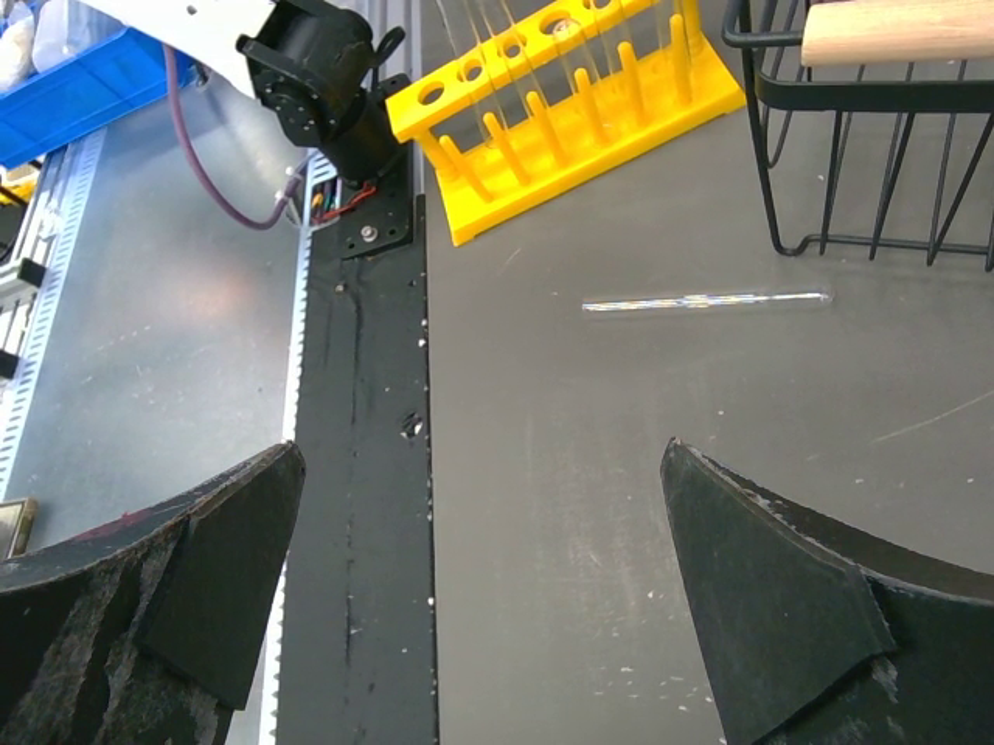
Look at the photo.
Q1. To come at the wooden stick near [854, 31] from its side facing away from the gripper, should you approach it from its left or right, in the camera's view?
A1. Right.

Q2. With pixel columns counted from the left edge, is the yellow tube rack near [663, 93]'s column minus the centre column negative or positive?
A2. Positive.

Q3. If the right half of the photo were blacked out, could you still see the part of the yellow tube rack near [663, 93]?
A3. No.

